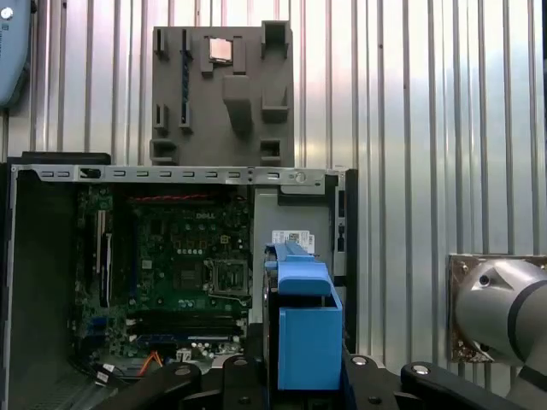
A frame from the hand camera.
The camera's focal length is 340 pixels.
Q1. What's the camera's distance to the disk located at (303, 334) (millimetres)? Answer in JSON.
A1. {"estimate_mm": 111}

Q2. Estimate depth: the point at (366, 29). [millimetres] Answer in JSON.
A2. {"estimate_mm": 519}

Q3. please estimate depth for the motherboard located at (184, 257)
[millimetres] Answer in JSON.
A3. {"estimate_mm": 477}

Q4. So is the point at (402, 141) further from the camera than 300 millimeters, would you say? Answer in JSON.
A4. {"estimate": true}

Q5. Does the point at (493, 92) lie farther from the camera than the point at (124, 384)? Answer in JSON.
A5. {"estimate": true}

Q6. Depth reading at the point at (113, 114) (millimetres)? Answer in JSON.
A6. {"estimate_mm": 502}

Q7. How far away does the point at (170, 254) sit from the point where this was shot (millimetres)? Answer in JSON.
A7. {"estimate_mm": 477}

